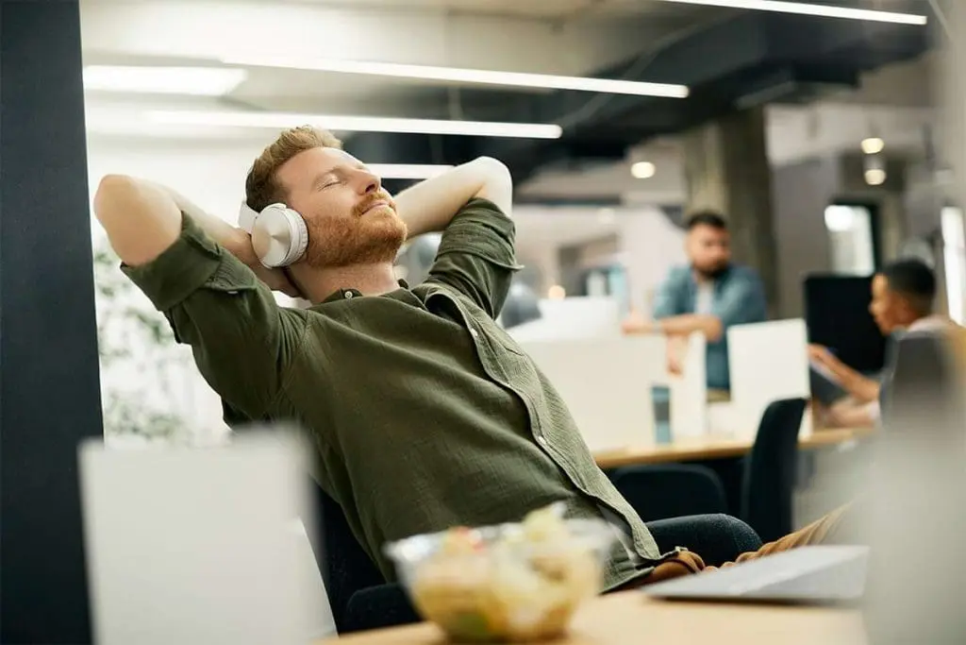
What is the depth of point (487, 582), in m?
0.83
